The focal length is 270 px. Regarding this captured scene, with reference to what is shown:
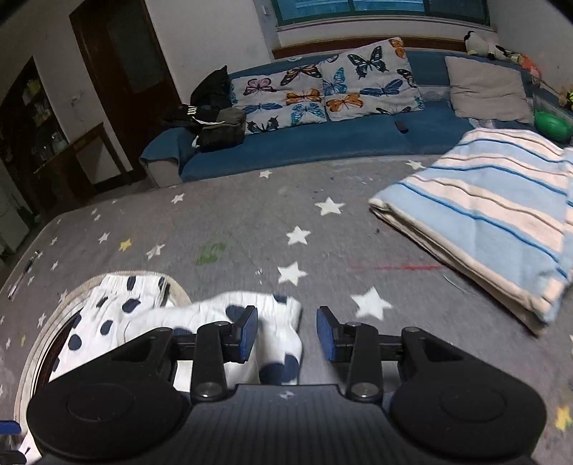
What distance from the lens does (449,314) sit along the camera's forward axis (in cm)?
16.0

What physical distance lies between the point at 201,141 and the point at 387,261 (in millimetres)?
1379

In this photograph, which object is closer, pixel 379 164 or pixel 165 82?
pixel 379 164

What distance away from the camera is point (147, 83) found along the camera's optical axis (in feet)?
6.077

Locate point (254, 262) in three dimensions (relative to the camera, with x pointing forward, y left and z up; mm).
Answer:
(244, 30, -14)

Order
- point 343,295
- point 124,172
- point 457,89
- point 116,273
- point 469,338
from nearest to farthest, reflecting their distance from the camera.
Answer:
point 469,338, point 343,295, point 116,273, point 457,89, point 124,172

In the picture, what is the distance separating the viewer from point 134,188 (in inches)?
91.51

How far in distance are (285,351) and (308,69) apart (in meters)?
1.674

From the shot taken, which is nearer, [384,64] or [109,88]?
[384,64]

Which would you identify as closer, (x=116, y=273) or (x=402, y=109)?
(x=116, y=273)

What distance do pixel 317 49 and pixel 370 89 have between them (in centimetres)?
69.5

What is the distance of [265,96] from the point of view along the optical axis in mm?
1474

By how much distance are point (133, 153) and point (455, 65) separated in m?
2.896

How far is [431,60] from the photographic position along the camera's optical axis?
1180 mm

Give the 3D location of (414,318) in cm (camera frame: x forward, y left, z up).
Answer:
(16.7, -9.0, -5.0)

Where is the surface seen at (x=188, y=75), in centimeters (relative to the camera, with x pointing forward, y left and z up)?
(165.7, 75.8, 134.0)

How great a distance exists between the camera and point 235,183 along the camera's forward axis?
0.365m

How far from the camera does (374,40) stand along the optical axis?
1.499 metres

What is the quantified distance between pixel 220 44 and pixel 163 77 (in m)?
0.658

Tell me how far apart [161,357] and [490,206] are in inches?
9.24

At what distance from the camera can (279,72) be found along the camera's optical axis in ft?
4.650

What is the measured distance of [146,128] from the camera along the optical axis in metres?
2.157

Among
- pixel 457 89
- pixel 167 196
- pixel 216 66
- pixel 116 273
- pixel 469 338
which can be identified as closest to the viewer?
pixel 469 338
